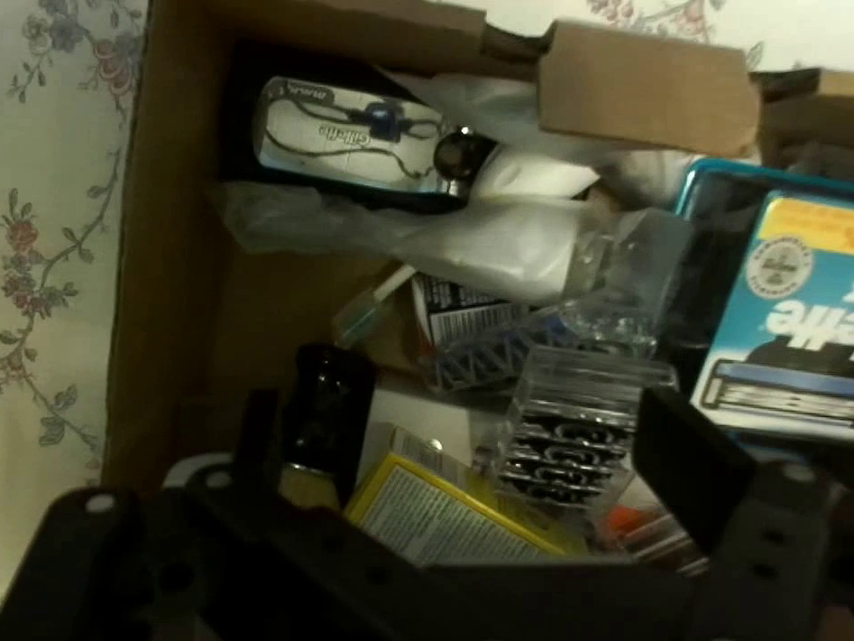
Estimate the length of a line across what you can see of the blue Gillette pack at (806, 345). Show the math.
Real span ≈ 8.5 cm
Opposite edges: (797, 439), (822, 195)
Span in the image = √((822 − 797)² + (439 − 195)²) = 245 px
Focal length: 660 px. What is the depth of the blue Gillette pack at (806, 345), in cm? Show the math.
Distance = focal length × real span ÷ span in the image = 660 × 8.5 ÷ 245 = 22.9 cm
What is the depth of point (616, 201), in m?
0.248
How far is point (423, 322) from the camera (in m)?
0.264
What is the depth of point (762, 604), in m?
0.077
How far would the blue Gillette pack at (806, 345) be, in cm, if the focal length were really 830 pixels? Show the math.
Distance = focal length × real span ÷ span in the image = 830 × 8.5 ÷ 245 = 28.8 cm
